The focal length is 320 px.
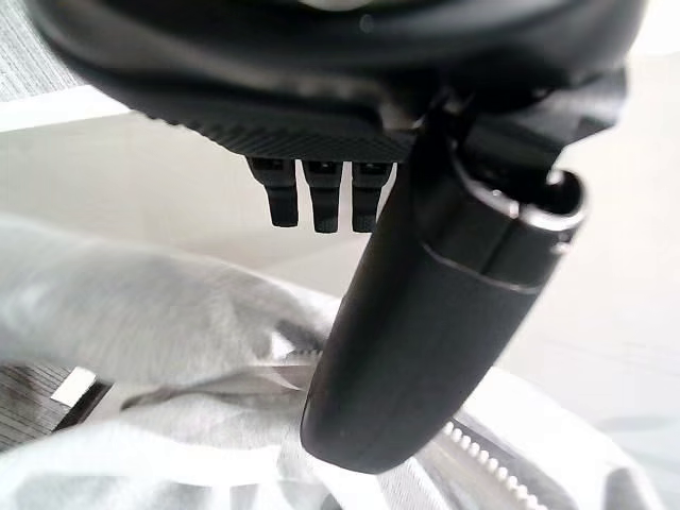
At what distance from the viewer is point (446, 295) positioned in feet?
0.188

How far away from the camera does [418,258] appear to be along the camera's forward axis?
6.1 cm

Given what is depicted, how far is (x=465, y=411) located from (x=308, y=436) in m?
0.050

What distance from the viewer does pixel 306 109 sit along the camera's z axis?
0.049 meters

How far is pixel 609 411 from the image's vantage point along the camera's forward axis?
6.51 inches

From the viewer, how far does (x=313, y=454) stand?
0.344 ft

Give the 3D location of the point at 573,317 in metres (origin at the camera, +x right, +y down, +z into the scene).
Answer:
(0.117, 0.027, 0.173)

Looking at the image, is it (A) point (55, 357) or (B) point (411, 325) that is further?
(A) point (55, 357)

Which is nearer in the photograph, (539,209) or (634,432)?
(539,209)

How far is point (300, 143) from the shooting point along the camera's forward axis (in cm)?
6.0

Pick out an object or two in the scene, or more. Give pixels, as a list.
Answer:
- grey cloth [129,320]

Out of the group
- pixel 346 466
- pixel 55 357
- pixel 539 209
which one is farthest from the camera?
pixel 55 357

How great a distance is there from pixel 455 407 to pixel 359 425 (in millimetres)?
24

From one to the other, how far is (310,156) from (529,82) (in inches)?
1.56

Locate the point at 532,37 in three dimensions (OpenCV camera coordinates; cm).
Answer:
(2.4, -3.1, 4.4)

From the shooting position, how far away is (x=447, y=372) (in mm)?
65

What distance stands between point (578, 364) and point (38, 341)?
0.852 ft

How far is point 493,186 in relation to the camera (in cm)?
5.0
